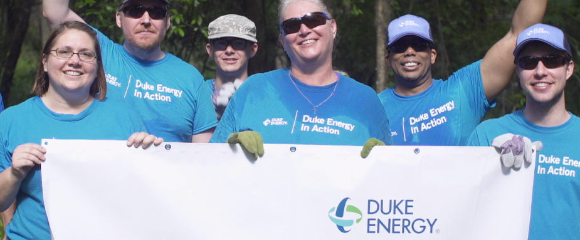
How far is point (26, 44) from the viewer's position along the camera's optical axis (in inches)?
644

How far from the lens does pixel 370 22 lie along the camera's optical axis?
10415 millimetres

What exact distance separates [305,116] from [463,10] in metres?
7.08

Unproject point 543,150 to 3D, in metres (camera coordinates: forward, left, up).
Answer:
(3.12, -1.03, -0.13)

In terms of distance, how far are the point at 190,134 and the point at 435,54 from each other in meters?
1.41

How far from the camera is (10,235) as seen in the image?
9.61 feet

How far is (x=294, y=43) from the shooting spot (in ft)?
10.8

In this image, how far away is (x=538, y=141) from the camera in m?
3.07

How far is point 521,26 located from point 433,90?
0.52 m

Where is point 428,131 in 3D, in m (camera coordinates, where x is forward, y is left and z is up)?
(3.74, -0.68, -0.06)

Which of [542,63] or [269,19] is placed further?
[269,19]

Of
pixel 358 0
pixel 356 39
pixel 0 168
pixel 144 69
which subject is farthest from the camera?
pixel 356 39

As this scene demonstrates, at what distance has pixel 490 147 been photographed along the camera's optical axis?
311 cm

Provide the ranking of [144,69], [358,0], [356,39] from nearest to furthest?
[144,69]
[358,0]
[356,39]

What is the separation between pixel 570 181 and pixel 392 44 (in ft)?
3.93

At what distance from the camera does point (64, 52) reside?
2.96m

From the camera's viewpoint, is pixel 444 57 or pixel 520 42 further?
pixel 444 57

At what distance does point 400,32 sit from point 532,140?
99 cm

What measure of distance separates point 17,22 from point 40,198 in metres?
7.05

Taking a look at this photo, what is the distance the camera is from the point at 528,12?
367cm

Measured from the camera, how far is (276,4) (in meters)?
11.3

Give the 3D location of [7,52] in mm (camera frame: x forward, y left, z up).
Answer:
(9418, 3665, 883)

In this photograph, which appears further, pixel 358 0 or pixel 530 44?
pixel 358 0
